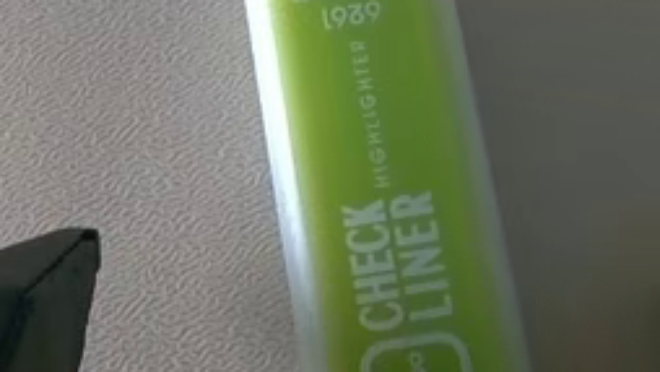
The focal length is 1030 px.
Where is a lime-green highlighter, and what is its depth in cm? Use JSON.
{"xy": [393, 310], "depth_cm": 10.9}
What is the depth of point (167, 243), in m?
0.129
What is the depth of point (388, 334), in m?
0.109
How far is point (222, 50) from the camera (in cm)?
13.3
